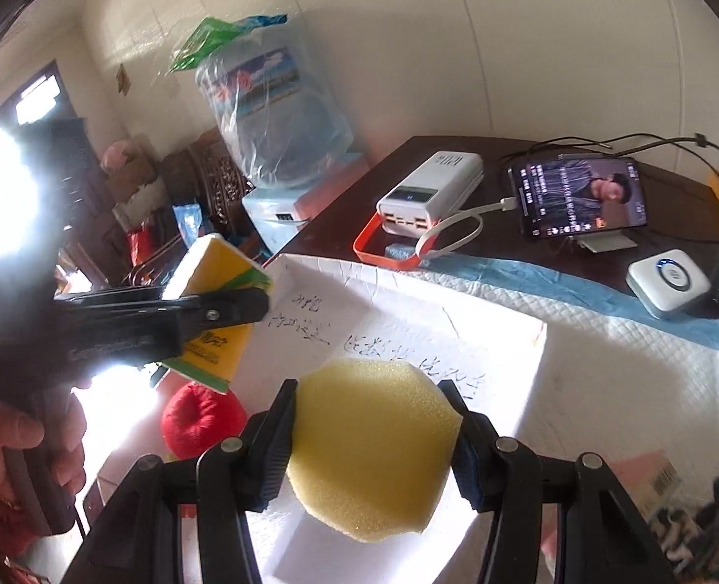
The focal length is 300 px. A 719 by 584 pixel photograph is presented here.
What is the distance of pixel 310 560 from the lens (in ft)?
0.41

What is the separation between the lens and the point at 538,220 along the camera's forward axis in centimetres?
23.5

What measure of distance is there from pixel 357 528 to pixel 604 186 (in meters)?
0.33

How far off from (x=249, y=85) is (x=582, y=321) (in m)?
0.66

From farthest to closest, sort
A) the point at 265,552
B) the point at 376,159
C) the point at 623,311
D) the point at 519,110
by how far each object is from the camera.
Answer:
the point at 376,159
the point at 519,110
the point at 623,311
the point at 265,552

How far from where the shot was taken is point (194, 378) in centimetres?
14.0

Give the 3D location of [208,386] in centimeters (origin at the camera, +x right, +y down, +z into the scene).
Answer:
(-8.3, 5.0, 14.6)

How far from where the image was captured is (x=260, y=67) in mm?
465

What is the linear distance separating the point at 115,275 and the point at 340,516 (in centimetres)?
297.3

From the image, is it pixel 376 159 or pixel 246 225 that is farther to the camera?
pixel 246 225

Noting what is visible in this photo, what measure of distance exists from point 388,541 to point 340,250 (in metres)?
0.29

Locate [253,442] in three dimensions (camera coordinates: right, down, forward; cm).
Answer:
(-3.0, 4.2, 7.4)

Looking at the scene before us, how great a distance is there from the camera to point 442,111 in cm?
54.4

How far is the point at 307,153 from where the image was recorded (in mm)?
604

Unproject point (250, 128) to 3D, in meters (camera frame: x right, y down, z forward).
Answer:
(-0.232, -0.348, 0.548)

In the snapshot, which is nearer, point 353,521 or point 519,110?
point 353,521

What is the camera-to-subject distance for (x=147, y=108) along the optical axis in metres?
1.22

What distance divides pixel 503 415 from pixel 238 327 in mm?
165

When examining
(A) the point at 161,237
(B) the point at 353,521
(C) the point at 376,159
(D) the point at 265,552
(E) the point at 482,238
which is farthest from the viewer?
(A) the point at 161,237

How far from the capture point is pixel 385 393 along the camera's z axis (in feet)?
0.31

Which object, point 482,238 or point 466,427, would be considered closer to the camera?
point 466,427

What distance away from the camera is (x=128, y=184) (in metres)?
1.62

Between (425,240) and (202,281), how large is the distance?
0.20 meters
